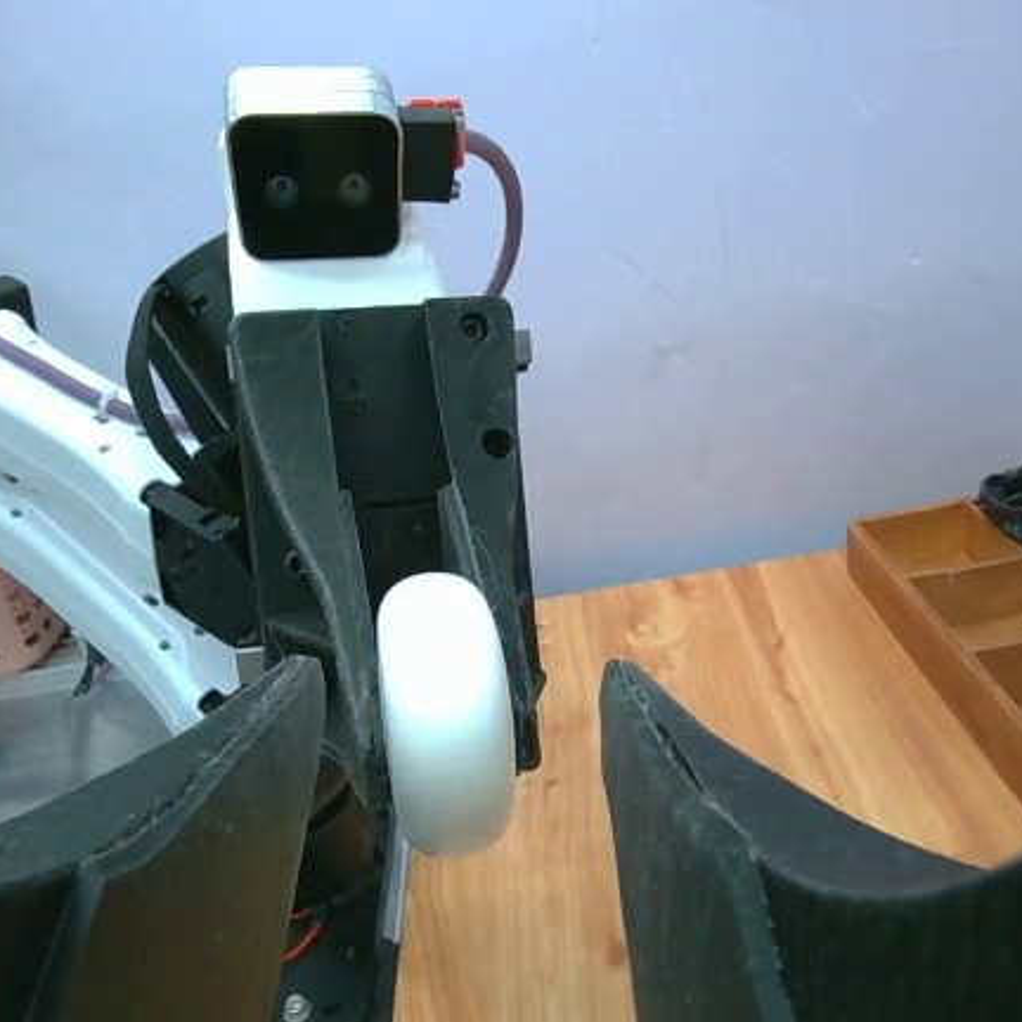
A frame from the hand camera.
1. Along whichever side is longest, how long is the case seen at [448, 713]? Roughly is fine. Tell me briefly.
Probably 46 mm.
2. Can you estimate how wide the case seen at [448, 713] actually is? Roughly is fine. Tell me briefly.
roughly 20 mm
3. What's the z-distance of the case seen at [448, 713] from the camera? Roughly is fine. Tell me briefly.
Depth: 140 mm.
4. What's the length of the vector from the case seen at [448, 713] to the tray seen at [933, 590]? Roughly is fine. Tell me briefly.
Just about 555 mm.
